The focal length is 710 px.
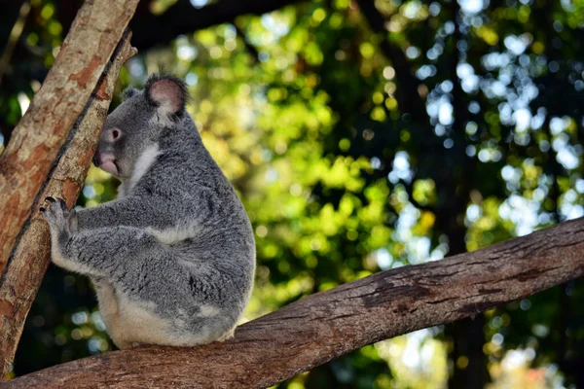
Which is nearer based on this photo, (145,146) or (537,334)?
(145,146)

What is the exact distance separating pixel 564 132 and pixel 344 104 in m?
2.24

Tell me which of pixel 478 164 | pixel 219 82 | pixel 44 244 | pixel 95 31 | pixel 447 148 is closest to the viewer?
pixel 95 31

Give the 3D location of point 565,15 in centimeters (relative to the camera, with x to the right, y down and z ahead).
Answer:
(265, -174, 688)

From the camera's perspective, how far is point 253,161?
37.9 feet

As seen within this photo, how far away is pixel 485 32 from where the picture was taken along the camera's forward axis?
7309 millimetres

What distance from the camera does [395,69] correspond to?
6289 millimetres

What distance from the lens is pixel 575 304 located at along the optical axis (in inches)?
239

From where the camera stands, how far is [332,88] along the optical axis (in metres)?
6.45

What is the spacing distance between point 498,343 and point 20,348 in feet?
15.0

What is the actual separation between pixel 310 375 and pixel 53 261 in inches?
137

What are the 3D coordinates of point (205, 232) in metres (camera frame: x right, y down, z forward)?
(-0.41, 0.18, 3.34)

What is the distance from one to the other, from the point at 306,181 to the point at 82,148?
497cm

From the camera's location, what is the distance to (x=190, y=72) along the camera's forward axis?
31.0 feet

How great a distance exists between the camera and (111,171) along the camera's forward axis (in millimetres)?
3518

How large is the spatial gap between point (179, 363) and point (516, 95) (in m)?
3.91

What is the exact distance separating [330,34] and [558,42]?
82.0 inches

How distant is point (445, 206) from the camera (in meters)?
6.14

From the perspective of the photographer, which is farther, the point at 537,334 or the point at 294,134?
the point at 294,134

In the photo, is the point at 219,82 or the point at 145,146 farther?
the point at 219,82

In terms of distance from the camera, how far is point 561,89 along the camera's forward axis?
5.11 meters

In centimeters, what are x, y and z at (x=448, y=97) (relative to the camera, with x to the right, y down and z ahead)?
(129, -80, 584)

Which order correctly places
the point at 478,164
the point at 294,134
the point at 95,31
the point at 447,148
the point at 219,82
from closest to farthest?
the point at 95,31
the point at 447,148
the point at 478,164
the point at 294,134
the point at 219,82
